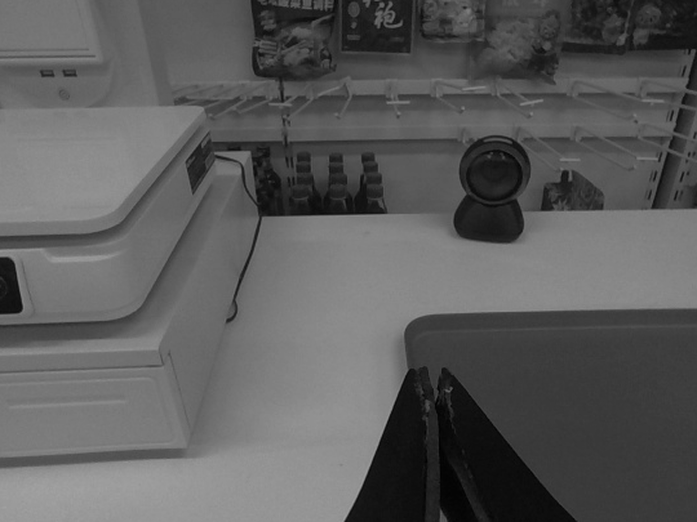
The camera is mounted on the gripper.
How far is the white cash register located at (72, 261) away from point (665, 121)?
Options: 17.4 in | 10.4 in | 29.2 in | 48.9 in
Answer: 48.9 in
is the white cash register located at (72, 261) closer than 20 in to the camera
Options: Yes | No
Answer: Yes
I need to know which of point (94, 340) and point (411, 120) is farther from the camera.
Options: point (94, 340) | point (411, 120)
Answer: point (411, 120)
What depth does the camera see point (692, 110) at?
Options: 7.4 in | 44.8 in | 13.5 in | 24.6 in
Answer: 44.8 in
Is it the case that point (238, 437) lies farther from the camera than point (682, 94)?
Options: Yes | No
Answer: No
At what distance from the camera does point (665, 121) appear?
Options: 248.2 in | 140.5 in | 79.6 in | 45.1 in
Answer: 45.1 in
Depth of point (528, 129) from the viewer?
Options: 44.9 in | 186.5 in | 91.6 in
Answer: 44.9 in
